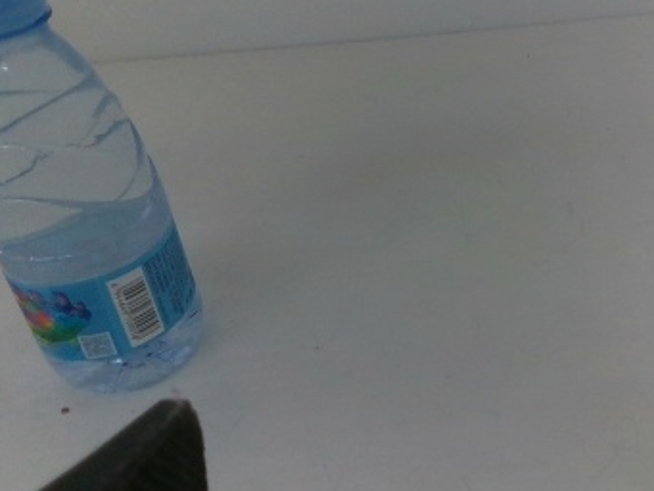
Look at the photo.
Check: the spot at pixel (428, 200) nearer than 0.6m to camera? True or false?
True.

For this photo, is the spot at pixel (150, 267) or the spot at pixel (294, 81) closer to the camera?
Going with the spot at pixel (150, 267).

So which is further, the spot at pixel (204, 50) or the spot at pixel (495, 244)?
The spot at pixel (204, 50) is more distant.

depth from camera for the spot at pixel (536, 185)
0.443m from the camera.

In this image, is the spot at pixel (637, 238) over 0.22m away from the camera? True or false?
True.

For the log: distance between the spot at pixel (536, 185) and the spot at pixel (150, 267)?
Around 0.207m.

Distance between the spot at pixel (204, 50) and the spot at pixel (428, 200) please
roughly 0.271m

